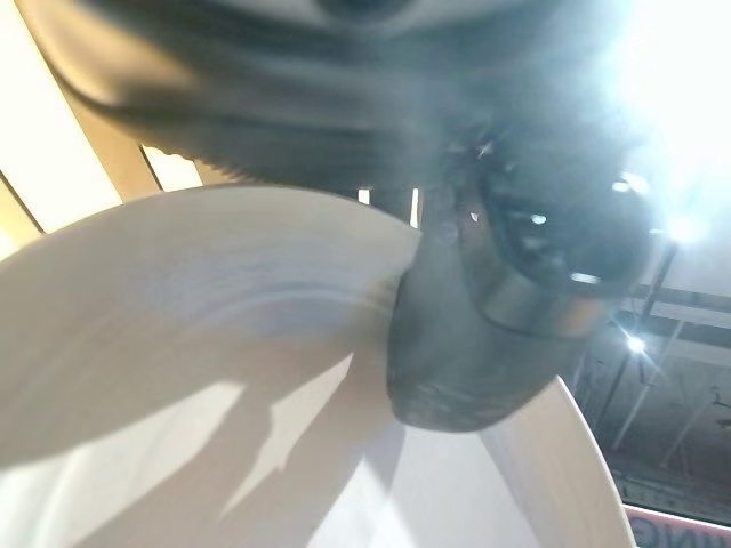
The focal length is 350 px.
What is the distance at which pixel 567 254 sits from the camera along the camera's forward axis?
0.084m

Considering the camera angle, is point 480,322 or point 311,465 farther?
point 311,465

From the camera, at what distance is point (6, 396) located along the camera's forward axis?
97mm

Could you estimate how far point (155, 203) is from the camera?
0.240 ft

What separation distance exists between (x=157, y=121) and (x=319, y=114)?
3.8 cm

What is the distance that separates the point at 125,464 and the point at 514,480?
14.7 cm

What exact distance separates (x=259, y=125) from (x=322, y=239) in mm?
53

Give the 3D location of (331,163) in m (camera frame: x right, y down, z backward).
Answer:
(-0.019, -0.049, -0.135)

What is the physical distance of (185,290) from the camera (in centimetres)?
12.6

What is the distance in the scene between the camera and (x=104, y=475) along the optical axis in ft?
0.385

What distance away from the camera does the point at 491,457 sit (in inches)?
5.58

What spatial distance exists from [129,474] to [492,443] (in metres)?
0.136

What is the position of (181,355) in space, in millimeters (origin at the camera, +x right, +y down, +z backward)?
(-78, 26, -135)

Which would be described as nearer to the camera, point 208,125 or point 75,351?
point 208,125

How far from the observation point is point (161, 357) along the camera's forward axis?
0.432 feet

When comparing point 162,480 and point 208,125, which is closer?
point 208,125

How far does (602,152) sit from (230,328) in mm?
132

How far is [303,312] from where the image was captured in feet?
0.442

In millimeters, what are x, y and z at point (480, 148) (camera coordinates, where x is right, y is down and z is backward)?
(29, -40, -100)

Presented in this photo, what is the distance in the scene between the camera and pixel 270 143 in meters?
0.084
